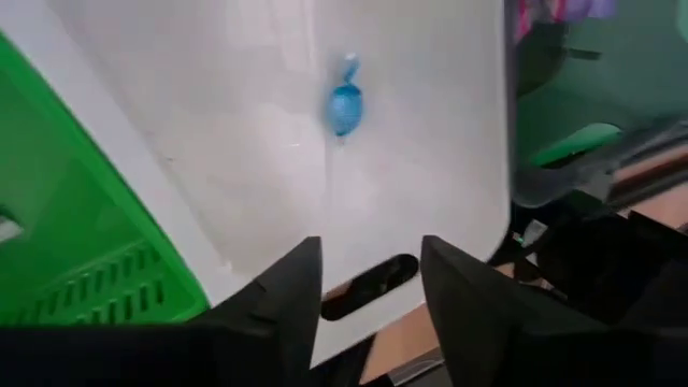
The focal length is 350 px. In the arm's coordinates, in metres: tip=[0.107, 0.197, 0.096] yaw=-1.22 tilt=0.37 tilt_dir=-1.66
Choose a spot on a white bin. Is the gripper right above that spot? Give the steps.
White bin: pixel (258, 161)
Spot straight below the gripper: (303, 145)
Offset right in the image ≈ -0.024 m
Offset up in the image ≈ -0.005 m
Image right, in the arm's axes = (cos(yaw), sin(yaw)) = (cos(-1.22), sin(-1.22)) = (0.344, -0.939)
Image up, in the arm's axes = (-sin(yaw), cos(yaw)) = (0.939, 0.344)
Move = offset right × image right + offset up × image up = -0.024 × (0.344, -0.939) + (-0.005) × (0.939, 0.344) = (-0.013, 0.021) m
Target = tip + move = (0.107, 0.197) + (-0.013, 0.021) = (0.094, 0.218) m
Distance to move = √((-0.013)² + 0.021²) = 0.025 m
Lined up (within 0.02 m)? 0.025 ≥ 0.02, so no
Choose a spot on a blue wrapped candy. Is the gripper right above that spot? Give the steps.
Blue wrapped candy: pixel (344, 105)
Spot straight below the gripper: (303, 145)
Offset right in the image ≈ 0.021 m
Offset up in the image ≈ 0.021 m
Image right, in the arm's axes = (cos(yaw), sin(yaw)) = (cos(-1.22), sin(-1.22)) = (0.344, -0.939)
Image up, in the arm's axes = (-sin(yaw), cos(yaw)) = (0.939, 0.344)
Move = offset right × image right + offset up × image up = 0.021 × (0.344, -0.939) + 0.021 × (0.939, 0.344) = (0.027, -0.012) m
Target = tip + move = (0.107, 0.197) + (0.027, -0.012) = (0.134, 0.185) m
Distance to move = √(0.027² + (-0.012)²) = 0.030 m
Lined up (within 0.02 m)? 0.030 ≥ 0.02, so no
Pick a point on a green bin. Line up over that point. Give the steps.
Green bin: pixel (74, 270)
Spot straight below the gripper: (303, 145)
Offset right in the image ≈ -0.119 m
Offset up in the image ≈ -0.047 m
Image right, in the arm's axes = (cos(yaw), sin(yaw)) = (cos(-1.22), sin(-1.22)) = (0.344, -0.939)
Image up, in the arm's axes = (-sin(yaw), cos(yaw)) = (0.939, 0.344)
Move = offset right × image right + offset up × image up = -0.119 × (0.344, -0.939) + (-0.047) × (0.939, 0.344) = (-0.085, 0.096) m
Target = tip + move = (0.107, 0.197) + (-0.085, 0.096) = (0.022, 0.293) m
Distance to move = √((-0.085)² + 0.096²) = 0.128 m
Lined up before moving (within 0.02 m)? 0.128 ≥ 0.02, so no
